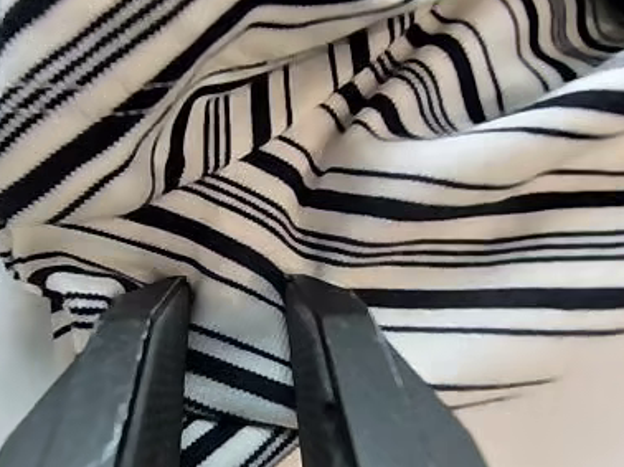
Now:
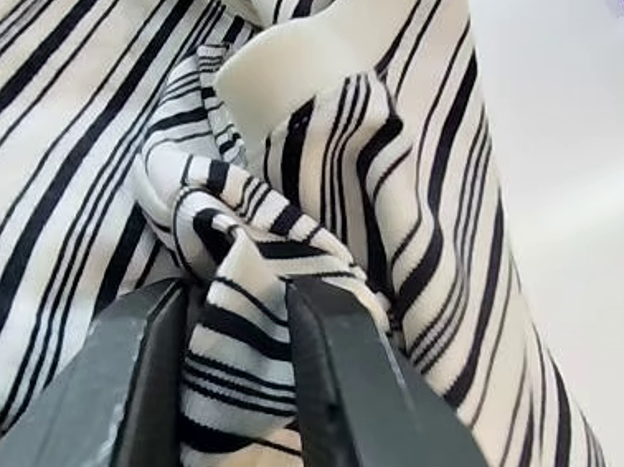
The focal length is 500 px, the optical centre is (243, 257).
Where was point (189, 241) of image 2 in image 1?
moved
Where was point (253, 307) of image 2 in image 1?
moved
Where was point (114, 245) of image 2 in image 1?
moved
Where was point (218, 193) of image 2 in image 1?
moved
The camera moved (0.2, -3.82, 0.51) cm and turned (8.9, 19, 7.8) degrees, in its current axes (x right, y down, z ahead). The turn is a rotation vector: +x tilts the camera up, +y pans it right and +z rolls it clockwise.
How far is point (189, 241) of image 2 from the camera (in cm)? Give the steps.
In image 1: it moved, so can't triangulate
Depth by eye ≈ 9.8 cm
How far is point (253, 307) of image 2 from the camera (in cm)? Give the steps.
In image 1: it moved, so can't triangulate
Depth by eye ≈ 9.2 cm
